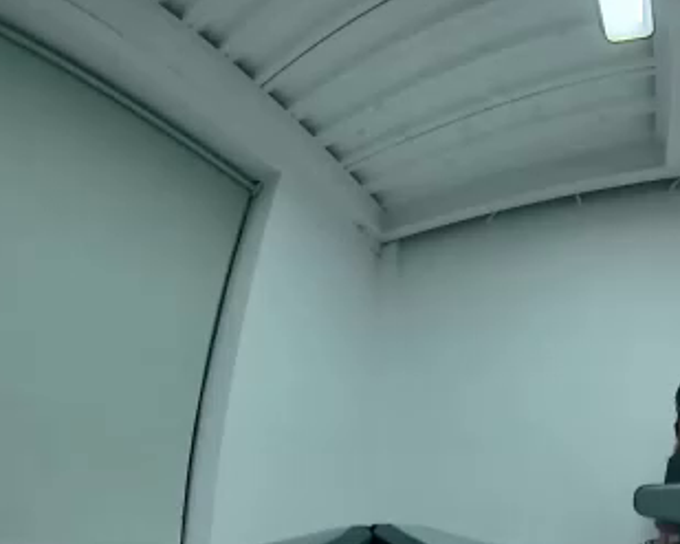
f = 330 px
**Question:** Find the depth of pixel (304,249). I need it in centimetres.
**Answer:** approximately 177 centimetres

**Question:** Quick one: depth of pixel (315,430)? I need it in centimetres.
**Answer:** approximately 151 centimetres

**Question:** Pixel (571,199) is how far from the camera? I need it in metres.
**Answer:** approximately 1.71 metres

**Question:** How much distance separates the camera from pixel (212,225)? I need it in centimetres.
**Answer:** approximately 159 centimetres

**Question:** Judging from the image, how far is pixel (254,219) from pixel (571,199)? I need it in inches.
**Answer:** approximately 69 inches

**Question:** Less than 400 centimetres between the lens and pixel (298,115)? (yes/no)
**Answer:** yes

